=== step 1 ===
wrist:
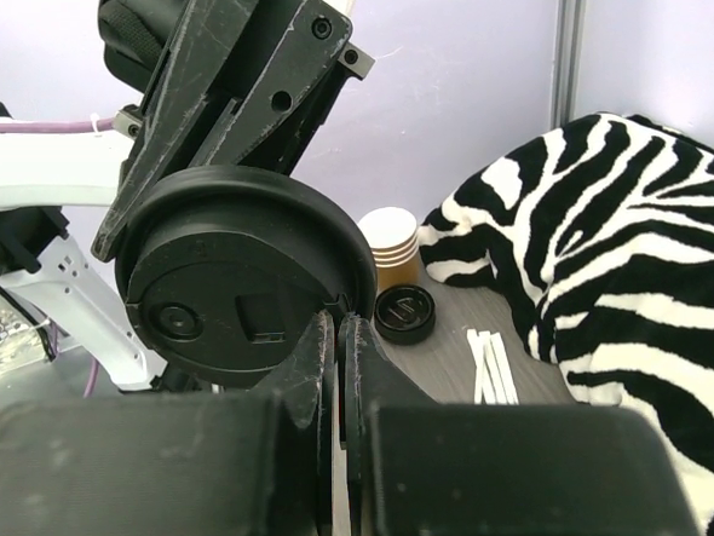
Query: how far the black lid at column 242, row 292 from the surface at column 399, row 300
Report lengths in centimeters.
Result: The distance separating the black lid at column 242, row 292 and the surface at column 399, row 300 is roughly 56.5 cm.
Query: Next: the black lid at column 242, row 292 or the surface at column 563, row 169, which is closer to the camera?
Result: Of the black lid at column 242, row 292 and the surface at column 563, row 169, the one in front from the camera's view is the black lid at column 242, row 292.
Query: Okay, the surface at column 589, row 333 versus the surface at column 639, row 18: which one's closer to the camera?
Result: The nearer to the camera, of the surface at column 589, row 333 and the surface at column 639, row 18, is the surface at column 589, row 333.
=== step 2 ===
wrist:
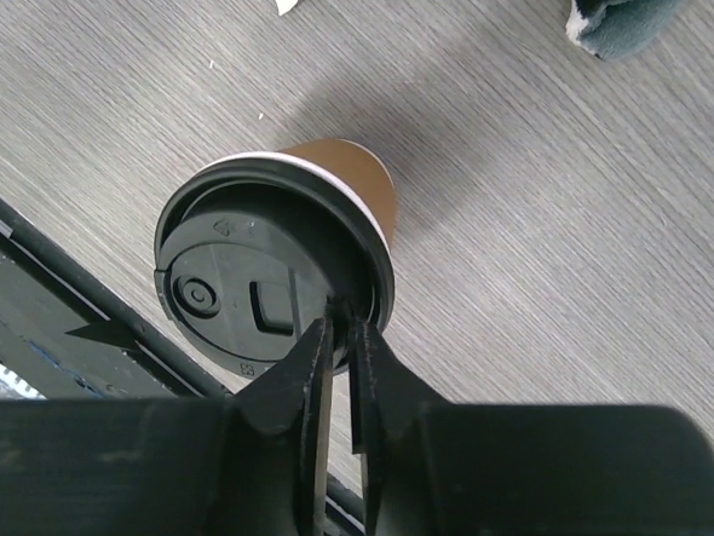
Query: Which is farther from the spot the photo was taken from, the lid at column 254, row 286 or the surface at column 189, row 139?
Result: When the lid at column 254, row 286 and the surface at column 189, row 139 are compared by camera distance, the farther is the surface at column 189, row 139.
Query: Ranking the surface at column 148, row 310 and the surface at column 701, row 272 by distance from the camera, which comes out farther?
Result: Checking the surface at column 148, row 310 against the surface at column 701, row 272, the farther from the camera turns out to be the surface at column 148, row 310.
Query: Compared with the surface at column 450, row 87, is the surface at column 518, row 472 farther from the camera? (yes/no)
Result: No.
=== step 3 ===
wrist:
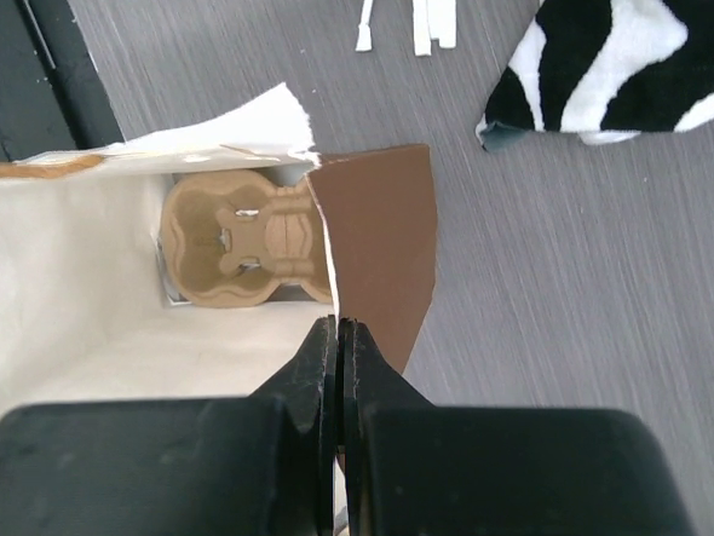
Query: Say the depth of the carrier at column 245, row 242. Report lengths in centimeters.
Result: The camera sees the carrier at column 245, row 242 at a depth of 37.8 cm.
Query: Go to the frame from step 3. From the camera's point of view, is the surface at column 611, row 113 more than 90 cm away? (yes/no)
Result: No.
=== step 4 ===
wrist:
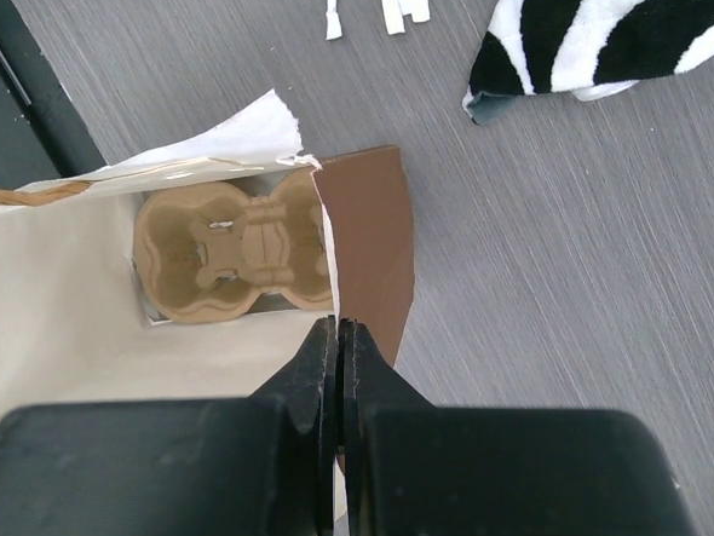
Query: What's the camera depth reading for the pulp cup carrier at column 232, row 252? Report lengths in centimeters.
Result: The camera is separated from the pulp cup carrier at column 232, row 252 by 36.2 cm.
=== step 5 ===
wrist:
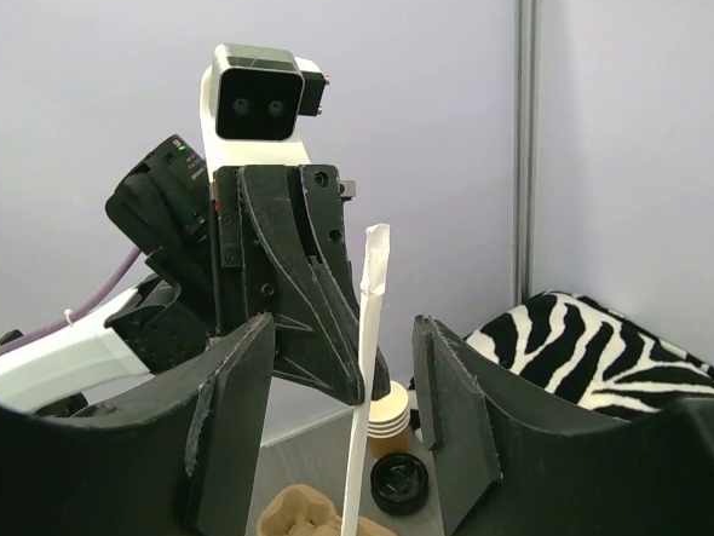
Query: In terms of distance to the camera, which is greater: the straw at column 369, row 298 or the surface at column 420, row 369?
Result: Of the straw at column 369, row 298 and the surface at column 420, row 369, the camera is farther from the straw at column 369, row 298.
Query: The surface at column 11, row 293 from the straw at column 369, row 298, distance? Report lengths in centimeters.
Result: Taking depth into account, the surface at column 11, row 293 and the straw at column 369, row 298 are 71.7 cm apart.
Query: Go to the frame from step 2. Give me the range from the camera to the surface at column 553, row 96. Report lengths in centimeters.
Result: The scene depth at the surface at column 553, row 96 is 20.9 cm.
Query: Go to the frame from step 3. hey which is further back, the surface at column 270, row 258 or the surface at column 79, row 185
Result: Looking at the surface at column 270, row 258 and the surface at column 79, row 185, the one further back is the surface at column 270, row 258.
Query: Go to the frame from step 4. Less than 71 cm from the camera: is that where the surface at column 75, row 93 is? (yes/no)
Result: Yes.
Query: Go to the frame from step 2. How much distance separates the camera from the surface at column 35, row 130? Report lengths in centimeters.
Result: In camera coordinates, the surface at column 35, row 130 has a depth of 27.9 cm.
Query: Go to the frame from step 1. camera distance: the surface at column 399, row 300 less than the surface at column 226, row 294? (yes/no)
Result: No.
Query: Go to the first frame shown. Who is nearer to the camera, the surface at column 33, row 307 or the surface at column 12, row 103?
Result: Between the surface at column 33, row 307 and the surface at column 12, row 103, the one closer to the camera is the surface at column 12, row 103.
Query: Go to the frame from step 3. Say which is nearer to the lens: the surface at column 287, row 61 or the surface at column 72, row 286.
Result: The surface at column 287, row 61 and the surface at column 72, row 286 differ in depth, and the closer of them is the surface at column 72, row 286.
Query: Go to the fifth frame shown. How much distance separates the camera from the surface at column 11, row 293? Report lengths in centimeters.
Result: The camera's distance to the surface at column 11, row 293 comes out to 67.5 cm.
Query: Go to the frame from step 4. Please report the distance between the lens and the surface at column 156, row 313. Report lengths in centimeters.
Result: The distance from the camera to the surface at column 156, row 313 is 37.4 cm.
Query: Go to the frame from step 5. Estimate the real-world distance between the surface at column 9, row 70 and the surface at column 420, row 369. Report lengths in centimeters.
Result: The segment joining the surface at column 9, row 70 and the surface at column 420, row 369 has a length of 66.5 cm.
